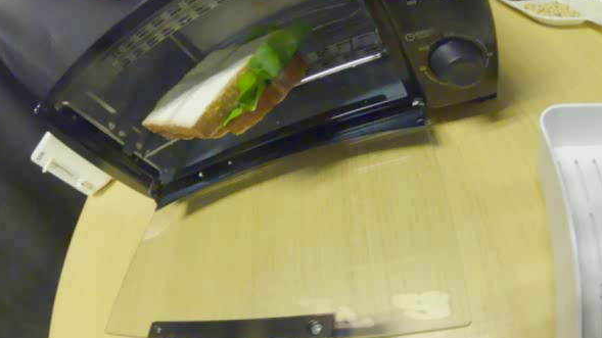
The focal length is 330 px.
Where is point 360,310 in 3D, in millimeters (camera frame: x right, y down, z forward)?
(38, 107, 199)

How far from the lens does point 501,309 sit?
152mm

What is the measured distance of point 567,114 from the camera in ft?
0.52

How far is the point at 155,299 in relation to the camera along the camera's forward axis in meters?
0.32

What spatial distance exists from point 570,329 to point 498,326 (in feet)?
0.17

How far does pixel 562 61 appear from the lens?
0.23 metres

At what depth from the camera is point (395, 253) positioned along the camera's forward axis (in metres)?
0.21

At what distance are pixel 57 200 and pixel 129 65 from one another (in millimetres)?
702

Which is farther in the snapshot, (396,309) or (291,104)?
(291,104)

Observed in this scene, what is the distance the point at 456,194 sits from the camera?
8.57 inches

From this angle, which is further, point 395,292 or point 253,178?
point 253,178

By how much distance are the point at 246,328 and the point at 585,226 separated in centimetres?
23.4

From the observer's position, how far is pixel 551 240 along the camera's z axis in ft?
0.52

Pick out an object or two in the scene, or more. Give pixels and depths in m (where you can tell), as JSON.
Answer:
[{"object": "sandwich", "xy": [225, 90], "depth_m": 0.220}, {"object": "black toaster oven", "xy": [292, 40]}]

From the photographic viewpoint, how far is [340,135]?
26.9 centimetres

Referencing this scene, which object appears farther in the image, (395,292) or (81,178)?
(81,178)

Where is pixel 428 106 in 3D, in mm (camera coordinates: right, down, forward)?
(94, -58, 238)

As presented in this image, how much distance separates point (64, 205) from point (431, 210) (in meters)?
0.91
